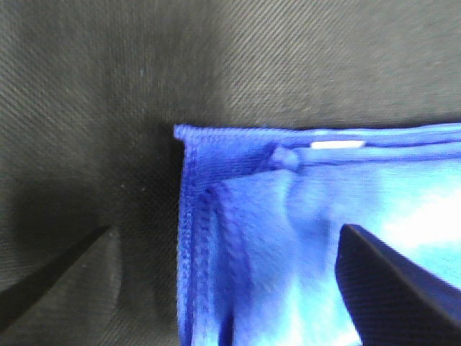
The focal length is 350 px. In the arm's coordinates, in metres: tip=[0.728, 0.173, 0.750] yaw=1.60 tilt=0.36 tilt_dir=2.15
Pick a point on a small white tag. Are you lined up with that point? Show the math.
Small white tag: at (338, 144)
Spot straight below the gripper: (229, 250)
Offset right in the image ≈ 0.054 m
Offset up in the image ≈ 0.032 m
Image right, in the arm's axes = (cos(yaw), sin(yaw)) = (cos(1.60), sin(1.60)) = (-0.029, 1.000)
Image up, in the arm's axes = (-sin(yaw), cos(yaw)) = (-1.000, -0.029)
Move = offset right · image right + offset up · image up = 0.054 · (-0.029, 1.000) + 0.032 · (-1.000, -0.029) = (-0.034, 0.053) m
Goal = tip + move = (0.728, 0.173) + (-0.034, 0.053) = (0.694, 0.226) m
Distance to move = √((-0.034)² + 0.053²) = 0.063 m
Lined up (within 0.02 m)? 0.063 ≥ 0.02, so no
